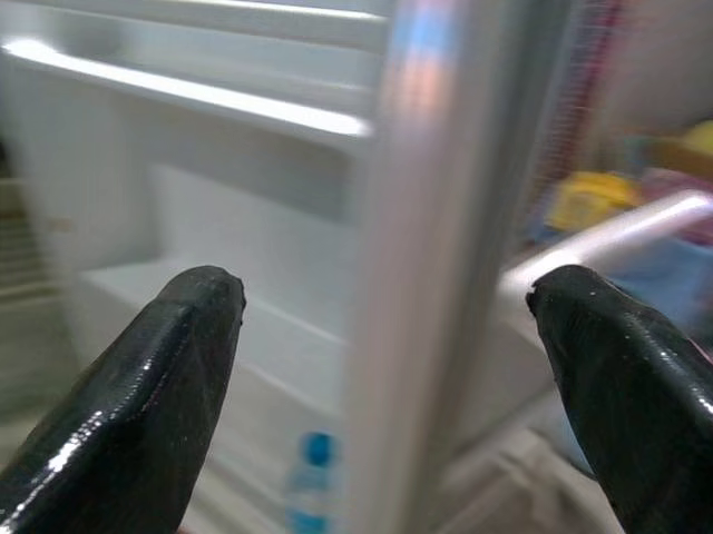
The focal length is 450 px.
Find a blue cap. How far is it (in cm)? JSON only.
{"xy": [318, 445], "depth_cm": 42.6}
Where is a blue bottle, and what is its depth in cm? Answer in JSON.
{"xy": [308, 495], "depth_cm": 43.6}
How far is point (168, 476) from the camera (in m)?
0.07
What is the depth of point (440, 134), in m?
0.20
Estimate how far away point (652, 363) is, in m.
0.06
